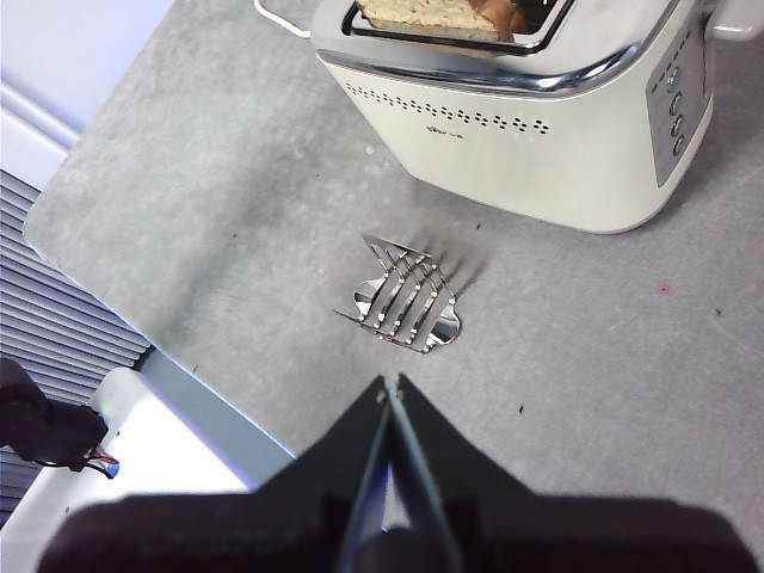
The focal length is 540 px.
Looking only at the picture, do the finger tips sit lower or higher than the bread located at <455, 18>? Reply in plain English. In the picture, the finger tips appear lower than the bread located at <455, 18>.
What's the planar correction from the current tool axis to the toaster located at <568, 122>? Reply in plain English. Move the gripper 9.9 cm right and 4.7 cm up.
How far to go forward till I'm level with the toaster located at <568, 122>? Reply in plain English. It's 21.1 cm.
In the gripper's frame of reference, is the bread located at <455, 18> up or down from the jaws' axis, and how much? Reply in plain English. The TCP, moving up or down in the end effector's frame to center on the bread located at <455, 18>, needs to go 10.3 cm up.
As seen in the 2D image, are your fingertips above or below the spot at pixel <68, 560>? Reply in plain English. In the 2D image, the fingertips are above the spot at pixel <68, 560>.
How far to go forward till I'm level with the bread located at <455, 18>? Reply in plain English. It's 24.8 cm.
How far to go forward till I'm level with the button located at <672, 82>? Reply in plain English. It's 22.6 cm.
